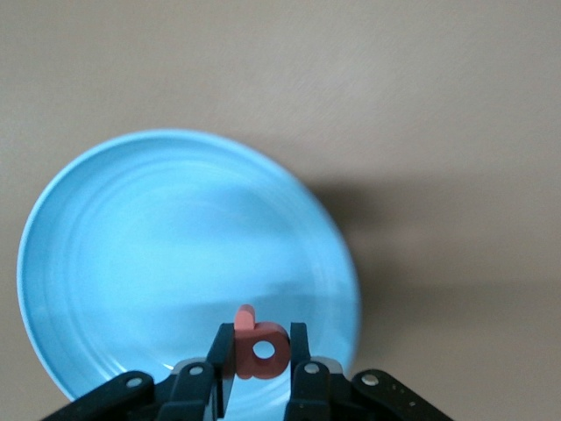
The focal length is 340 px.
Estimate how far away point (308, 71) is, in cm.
18.0
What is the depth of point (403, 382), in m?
0.207
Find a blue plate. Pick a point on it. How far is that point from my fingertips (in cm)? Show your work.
Where the fingertips would meet: pixel (261, 342), depth ≈ 16.4 cm
Blue plate: pixel (166, 228), depth ≈ 19.8 cm
Ahead = object depth − fingertip depth = 19.8 − 16.4 = 3.4 cm
Right of the fingertips ≈ -5.8 cm
Down from the fingertips ≈ -5.4 cm
Straight-line distance = √(ahead² + right² + down²) = √(3.4² + (-5.8)² + (-5.4)²) = 8.6 cm
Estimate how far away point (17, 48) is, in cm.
19.4
